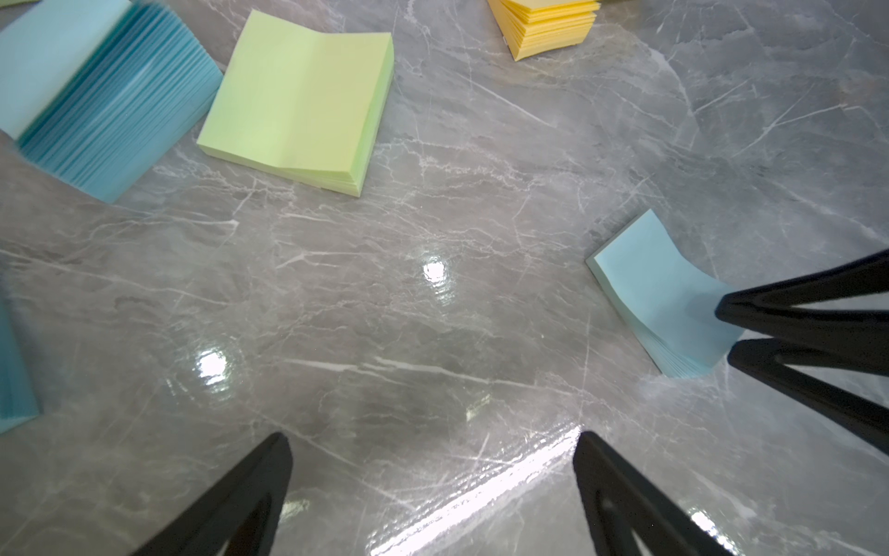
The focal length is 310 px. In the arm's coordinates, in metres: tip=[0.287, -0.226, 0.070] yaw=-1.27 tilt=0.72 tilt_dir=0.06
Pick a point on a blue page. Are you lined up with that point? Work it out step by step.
Blue page: at (69, 26)
Where the gripper would land if lowered vertically: (411, 412)
Error right in the picture ≈ -0.160 m
Error up in the picture ≈ 0.160 m
Picture right, in the arm's axes = (cos(yaw), sin(yaw)) = (cos(-1.27), sin(-1.27)) = (0.296, -0.955)
Picture up, in the arm's axes = (-sin(yaw), cos(yaw)) = (0.955, 0.296)
Move = error right * picture right + error up * picture up = -0.160 * (0.296, -0.955) + 0.160 * (0.955, 0.296) = (0.105, 0.200) m
Target = tip + move = (0.287, -0.226) + (0.105, 0.200) = (0.392, -0.026) m
Distance to move = sqrt(0.105^2 + 0.200^2) = 0.226 m
Lined up (within 0.02 m)? 0.226 >= 0.02, so no
